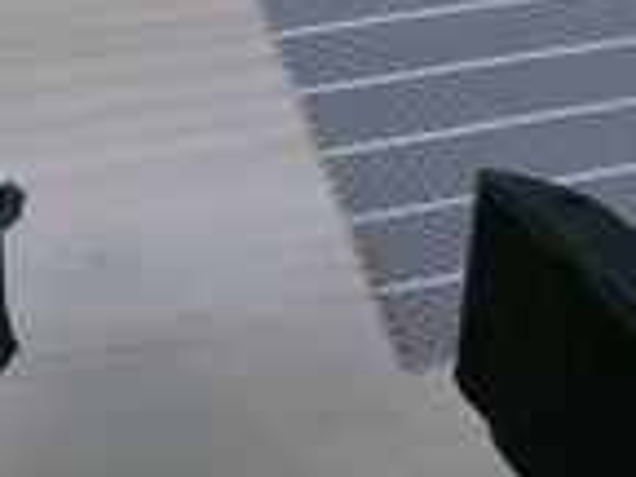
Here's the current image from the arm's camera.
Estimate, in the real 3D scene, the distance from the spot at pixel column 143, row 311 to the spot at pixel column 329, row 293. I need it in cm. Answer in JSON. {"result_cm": 2.8}
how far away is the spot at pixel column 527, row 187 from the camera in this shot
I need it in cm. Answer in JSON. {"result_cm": 9.9}
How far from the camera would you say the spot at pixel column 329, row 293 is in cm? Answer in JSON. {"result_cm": 14.7}
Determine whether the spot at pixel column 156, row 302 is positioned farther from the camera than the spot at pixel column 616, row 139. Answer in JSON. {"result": false}
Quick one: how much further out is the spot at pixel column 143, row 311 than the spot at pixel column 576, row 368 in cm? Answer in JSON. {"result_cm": 5.3}
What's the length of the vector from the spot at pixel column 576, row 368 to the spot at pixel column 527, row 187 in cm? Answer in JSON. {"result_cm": 2.0}
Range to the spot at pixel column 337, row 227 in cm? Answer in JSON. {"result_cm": 15.3}
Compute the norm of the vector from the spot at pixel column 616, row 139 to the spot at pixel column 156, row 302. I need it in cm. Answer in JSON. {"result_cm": 8.5}
